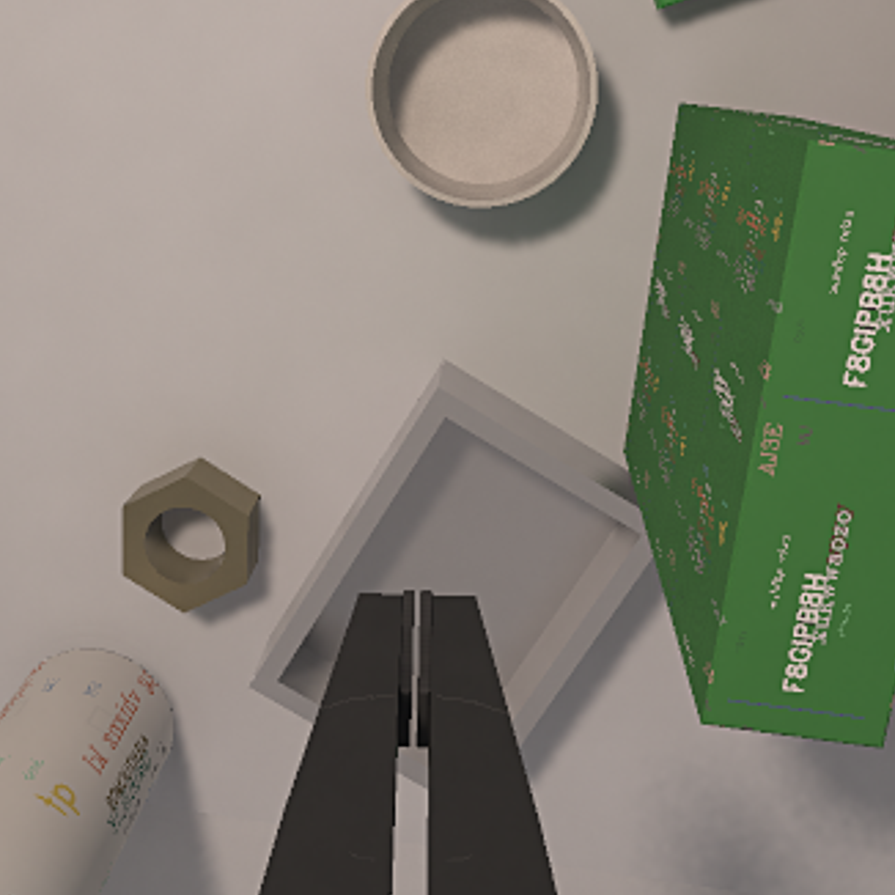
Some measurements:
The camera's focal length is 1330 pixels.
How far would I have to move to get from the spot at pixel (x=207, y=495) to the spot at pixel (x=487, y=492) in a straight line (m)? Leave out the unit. 0.085
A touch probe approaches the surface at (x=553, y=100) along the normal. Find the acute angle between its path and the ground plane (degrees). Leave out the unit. 90
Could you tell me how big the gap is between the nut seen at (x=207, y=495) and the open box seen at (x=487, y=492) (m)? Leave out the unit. 0.016
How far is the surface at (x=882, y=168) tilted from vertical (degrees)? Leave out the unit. 88
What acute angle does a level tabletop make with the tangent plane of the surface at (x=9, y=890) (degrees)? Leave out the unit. 90
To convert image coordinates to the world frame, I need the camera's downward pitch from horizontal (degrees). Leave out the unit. 73
